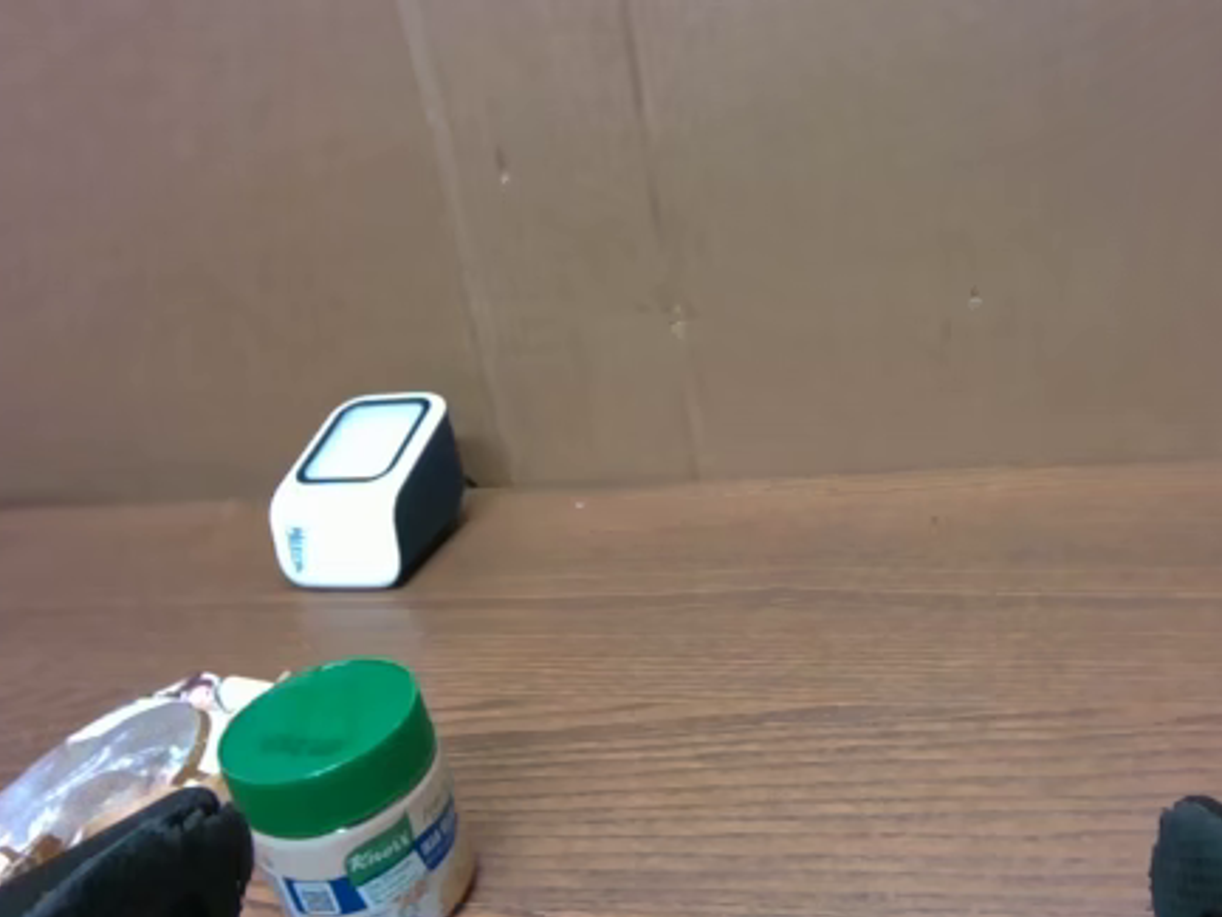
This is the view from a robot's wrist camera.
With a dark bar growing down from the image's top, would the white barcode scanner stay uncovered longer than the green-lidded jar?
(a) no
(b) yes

a

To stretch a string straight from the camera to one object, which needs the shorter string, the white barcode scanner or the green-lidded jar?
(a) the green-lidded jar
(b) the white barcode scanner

a

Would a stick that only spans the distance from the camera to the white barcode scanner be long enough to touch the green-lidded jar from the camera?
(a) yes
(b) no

a

